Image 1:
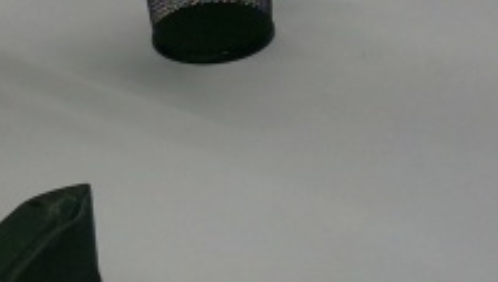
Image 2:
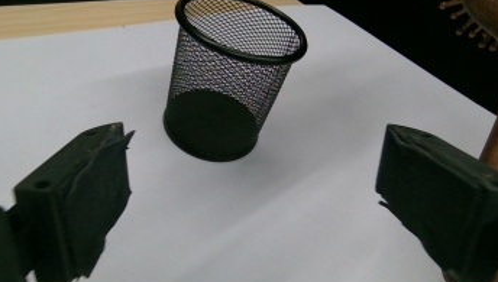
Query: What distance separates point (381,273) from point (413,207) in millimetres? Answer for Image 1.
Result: Roughly 40 millimeters.
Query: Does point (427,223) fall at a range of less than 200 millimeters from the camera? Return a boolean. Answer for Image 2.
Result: true
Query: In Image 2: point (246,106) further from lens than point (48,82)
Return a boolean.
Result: false
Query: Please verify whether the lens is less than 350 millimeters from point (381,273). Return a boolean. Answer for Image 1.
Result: true
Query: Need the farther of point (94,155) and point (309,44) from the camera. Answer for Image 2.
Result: Point (309,44) is the farther one.
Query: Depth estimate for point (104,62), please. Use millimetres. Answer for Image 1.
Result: Around 351 millimeters.
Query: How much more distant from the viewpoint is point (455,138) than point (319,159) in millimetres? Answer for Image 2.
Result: Point (455,138) is farther by 105 millimeters.
